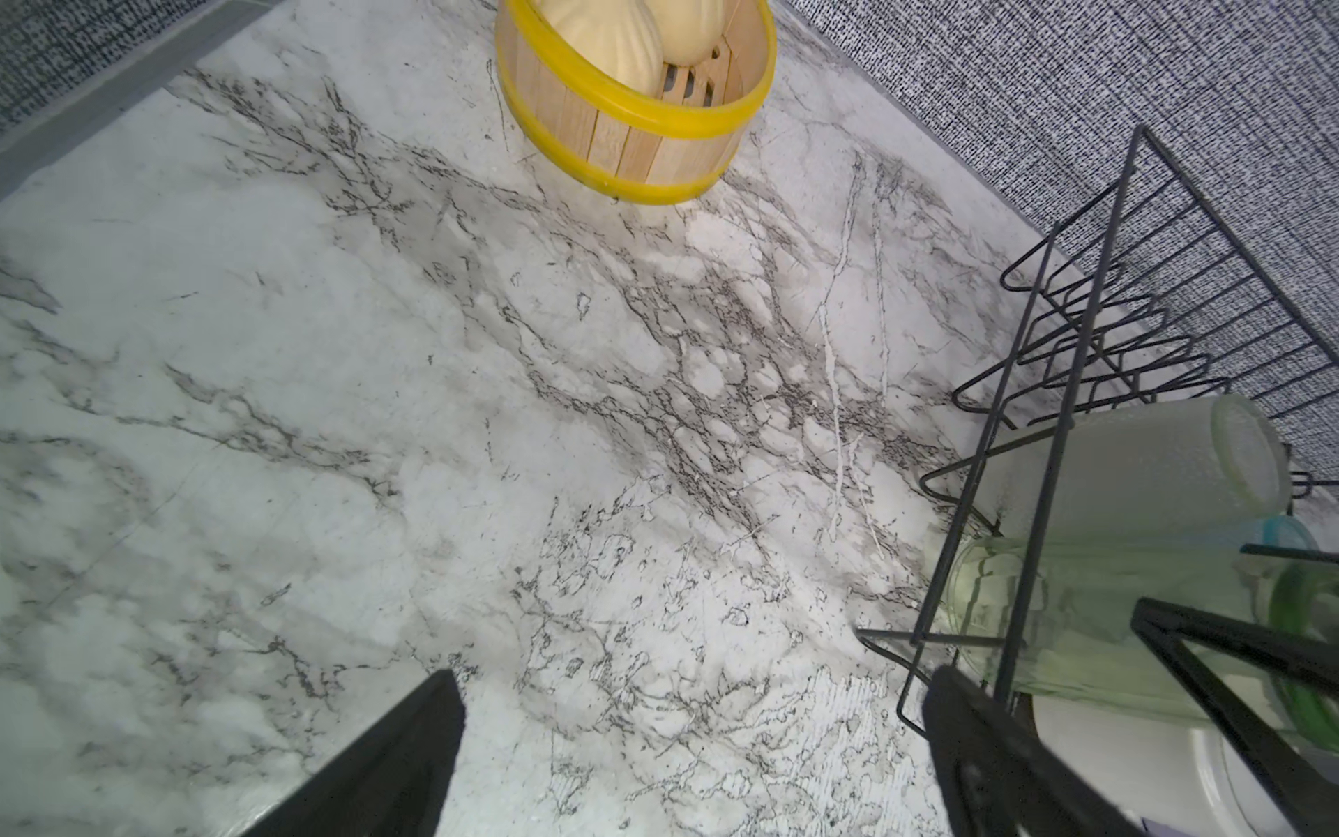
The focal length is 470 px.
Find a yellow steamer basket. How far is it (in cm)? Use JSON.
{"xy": [648, 149], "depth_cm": 26.4}
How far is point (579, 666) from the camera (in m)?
0.224
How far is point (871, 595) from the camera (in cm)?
29.5
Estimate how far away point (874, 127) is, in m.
0.413
